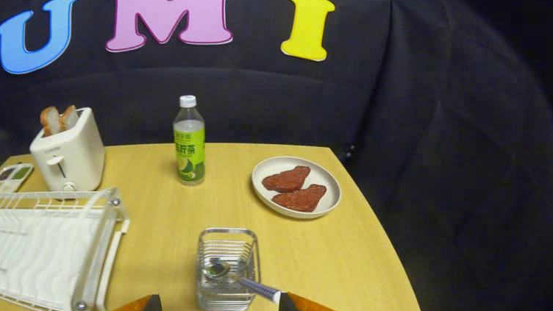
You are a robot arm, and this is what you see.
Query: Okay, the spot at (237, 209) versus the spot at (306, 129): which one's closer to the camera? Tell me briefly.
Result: I'd say the spot at (237, 209).
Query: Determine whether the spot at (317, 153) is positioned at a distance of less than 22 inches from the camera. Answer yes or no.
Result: No
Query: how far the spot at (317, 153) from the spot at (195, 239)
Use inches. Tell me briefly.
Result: Roughly 18.8 inches.
